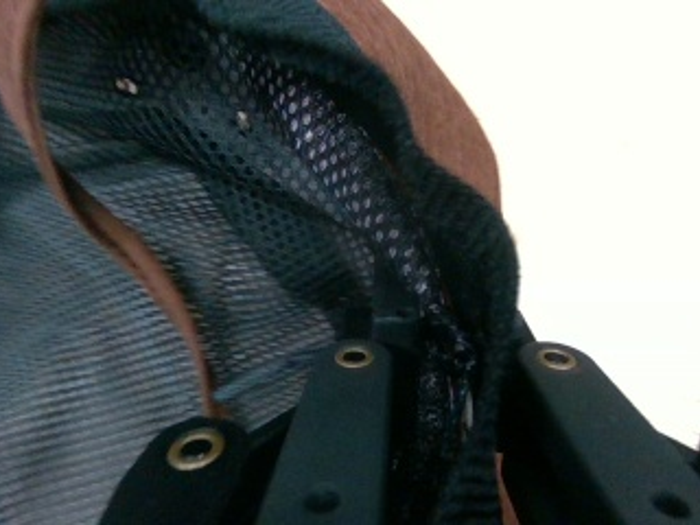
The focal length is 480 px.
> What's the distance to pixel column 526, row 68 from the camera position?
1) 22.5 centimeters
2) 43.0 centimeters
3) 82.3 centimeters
1
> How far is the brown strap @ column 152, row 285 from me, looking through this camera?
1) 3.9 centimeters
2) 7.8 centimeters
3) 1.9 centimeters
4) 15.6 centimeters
4
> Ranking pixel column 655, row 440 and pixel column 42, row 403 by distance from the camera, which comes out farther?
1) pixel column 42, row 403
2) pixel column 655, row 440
1
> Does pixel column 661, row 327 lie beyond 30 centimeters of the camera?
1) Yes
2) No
2
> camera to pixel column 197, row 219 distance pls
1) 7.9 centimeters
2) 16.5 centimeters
2
